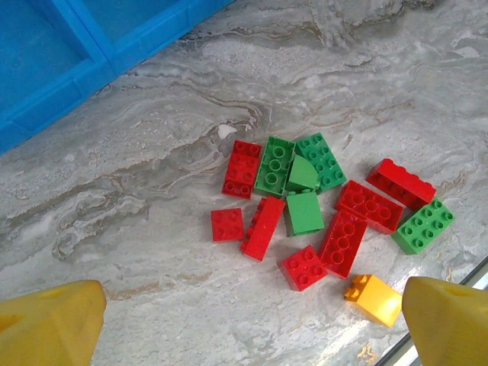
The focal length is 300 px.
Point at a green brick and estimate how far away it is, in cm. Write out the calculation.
Location: (278, 154)
Endpoints: (260, 163), (288, 171)
Size in the image = √((288 - 260)² + (171 - 163)²) = 29 px
True size ≈ 3.3 cm
Depth = focal length × true size / size in the image = 300 × 3.3 / 29 = 34.1 cm
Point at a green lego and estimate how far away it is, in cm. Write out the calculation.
Location: (431, 220)
Endpoints: (400, 247), (446, 207)
Size in the image = √((446 - 400)² + (247 - 207)²) = 61 px
True size ≈ 6.7 cm
Depth = focal length × true size / size in the image = 300 × 6.7 / 61 = 33.0 cm
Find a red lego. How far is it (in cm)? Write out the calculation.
Location: (389, 177)
Endpoints: (374, 167), (430, 202)
Size in the image = √((430 - 374)² + (202 - 167)²) = 66 px
True size ≈ 6.7 cm
Depth = focal length × true size / size in the image = 300 × 6.7 / 66 = 30.5 cm
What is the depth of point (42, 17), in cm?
38.6
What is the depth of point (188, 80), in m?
0.38
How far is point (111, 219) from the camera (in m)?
0.32
